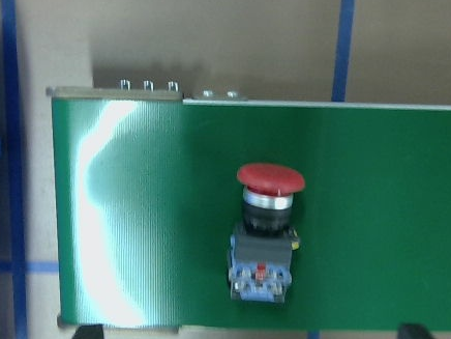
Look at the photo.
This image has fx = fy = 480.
Query: need width of the red button seen at 269,179
A. 0.8in B. 1.7in C. 3.7in
Result: A
Query: So how long's the red button seen at 269,179?
A. 5.6in B. 3.0in C. 1.6in
Result: C
